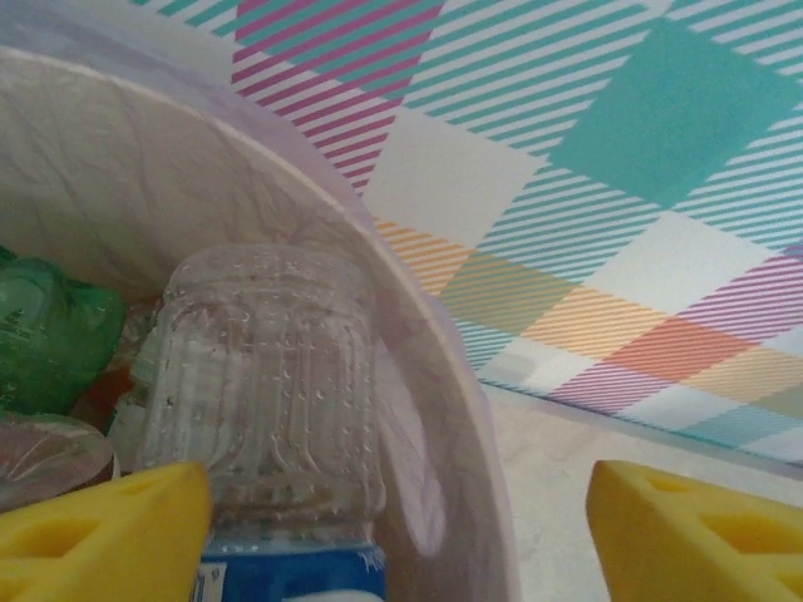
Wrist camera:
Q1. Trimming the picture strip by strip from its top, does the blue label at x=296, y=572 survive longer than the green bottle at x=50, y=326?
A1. yes

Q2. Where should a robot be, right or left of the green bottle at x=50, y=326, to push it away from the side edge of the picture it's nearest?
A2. left

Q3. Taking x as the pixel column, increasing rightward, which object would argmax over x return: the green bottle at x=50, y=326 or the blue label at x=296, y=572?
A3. the blue label

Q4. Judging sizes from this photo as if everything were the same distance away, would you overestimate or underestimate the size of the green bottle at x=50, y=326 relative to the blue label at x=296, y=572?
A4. underestimate

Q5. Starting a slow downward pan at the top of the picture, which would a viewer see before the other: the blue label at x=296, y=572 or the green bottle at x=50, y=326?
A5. the green bottle

